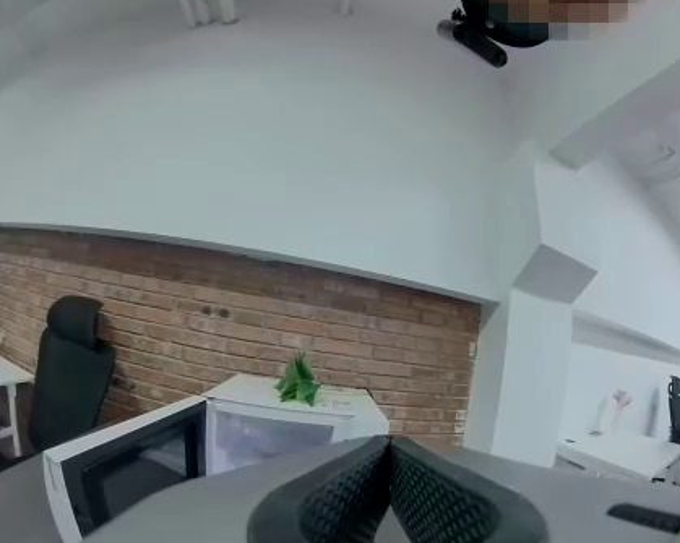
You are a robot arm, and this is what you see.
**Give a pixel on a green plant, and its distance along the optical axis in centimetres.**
(299, 381), 56.7 cm

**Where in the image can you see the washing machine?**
not visible

